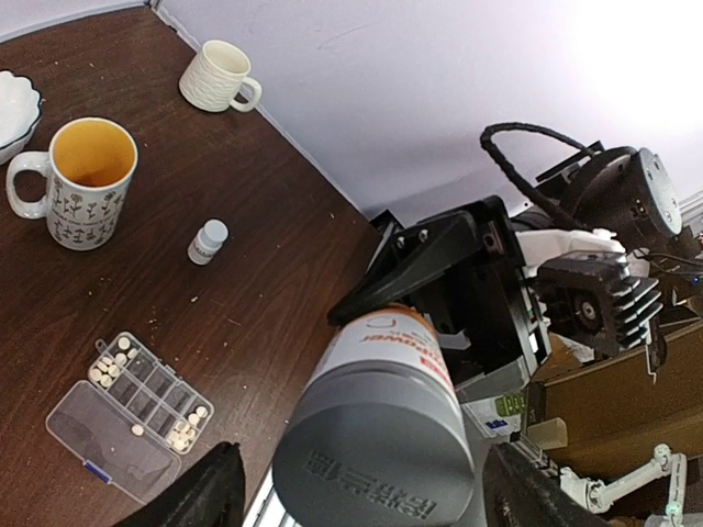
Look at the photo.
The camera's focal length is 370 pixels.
Operator: Where would you grab the cream mug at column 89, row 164, its right or left side, to pull it in toward the middle of the image?
Robot: right
Operator: Scanning sideways across the image, starting from which edge, left or right, would the cream mug turn up sooner?
Robot: left
